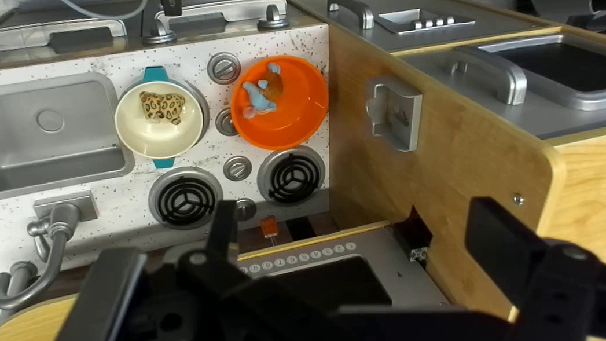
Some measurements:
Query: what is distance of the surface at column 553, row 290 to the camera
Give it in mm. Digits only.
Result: 94
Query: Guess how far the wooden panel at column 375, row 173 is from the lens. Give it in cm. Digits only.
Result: 62.4
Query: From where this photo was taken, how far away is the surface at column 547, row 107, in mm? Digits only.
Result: 414
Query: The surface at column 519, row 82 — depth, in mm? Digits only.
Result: 420
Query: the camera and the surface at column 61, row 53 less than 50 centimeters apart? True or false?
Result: false
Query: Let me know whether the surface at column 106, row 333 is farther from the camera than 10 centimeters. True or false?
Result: false
